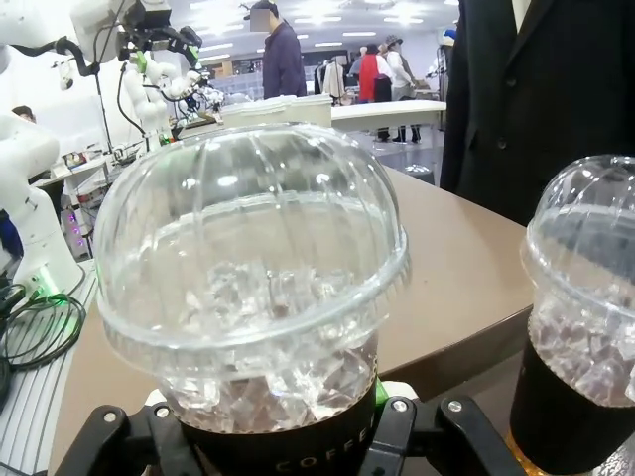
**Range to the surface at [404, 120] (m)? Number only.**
2.178

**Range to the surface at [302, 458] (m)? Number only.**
0.091

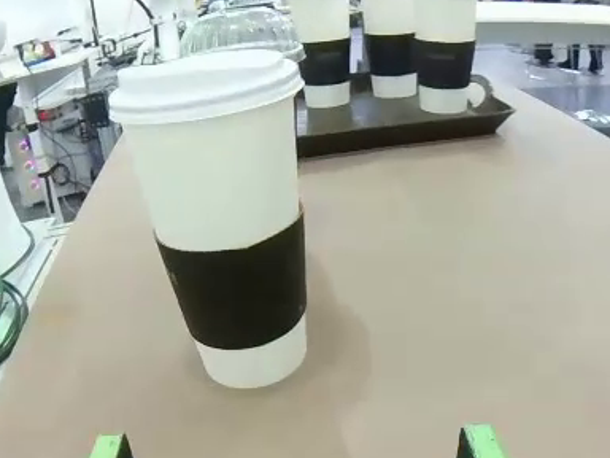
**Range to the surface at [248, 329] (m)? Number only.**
0.283

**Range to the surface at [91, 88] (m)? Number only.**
2.434

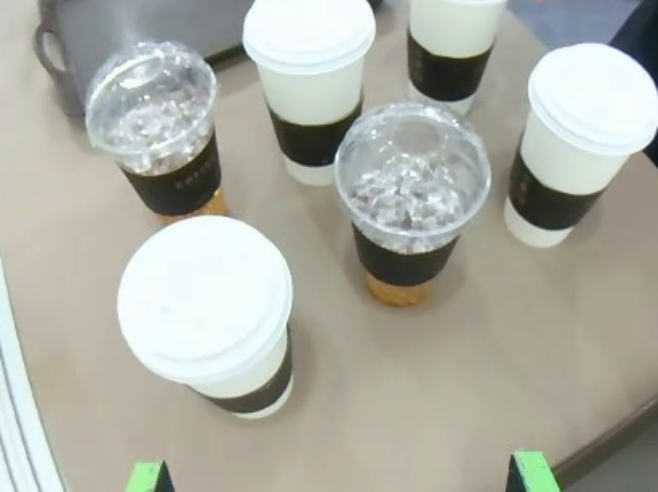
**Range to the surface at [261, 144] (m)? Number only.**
0.538

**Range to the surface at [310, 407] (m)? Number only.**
0.420

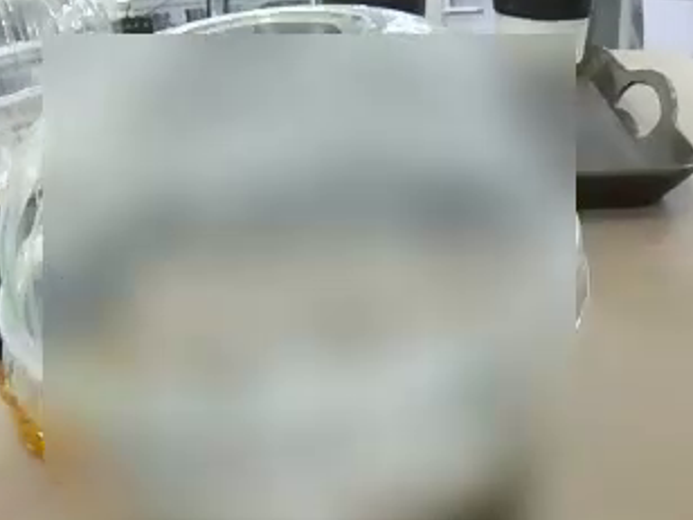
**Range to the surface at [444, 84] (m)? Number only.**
0.098

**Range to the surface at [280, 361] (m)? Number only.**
0.096

